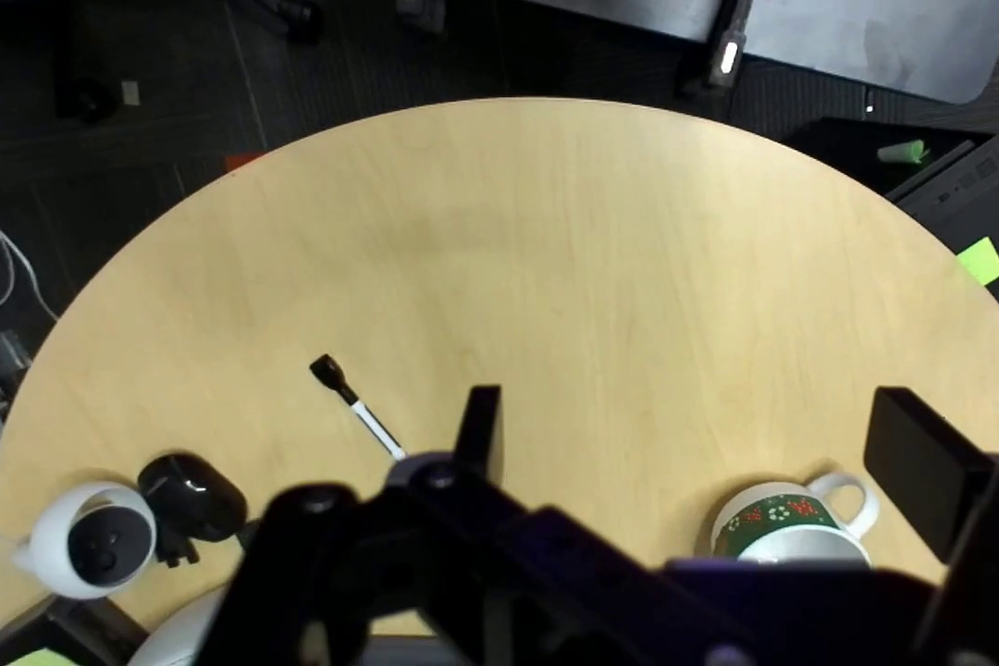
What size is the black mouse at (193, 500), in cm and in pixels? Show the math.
True span: about 9.5 cm
Edge pixels: (149, 463), (233, 535)
Span in pixels = sqrt((233 - 149)^2 + (535 - 463)^2) = 111 px
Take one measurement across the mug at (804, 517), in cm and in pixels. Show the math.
True span: about 15.1 cm
Edge pixels: (717, 515), (875, 519)
Span in pixels = sqrt((875 - 717)^2 + (519 - 515)^2) = 158 px
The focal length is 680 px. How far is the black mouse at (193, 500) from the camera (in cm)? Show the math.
Depth = focal length * true span / span in pixels = 680 * 9.5 / 111 = 58.2 cm
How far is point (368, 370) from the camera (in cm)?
57.0
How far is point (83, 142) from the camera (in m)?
1.285
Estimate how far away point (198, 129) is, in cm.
125.9
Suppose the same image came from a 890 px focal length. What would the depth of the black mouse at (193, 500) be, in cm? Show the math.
Depth = focal length * true span / span in pixels = 890 * 9.5 / 111 = 76.2 cm
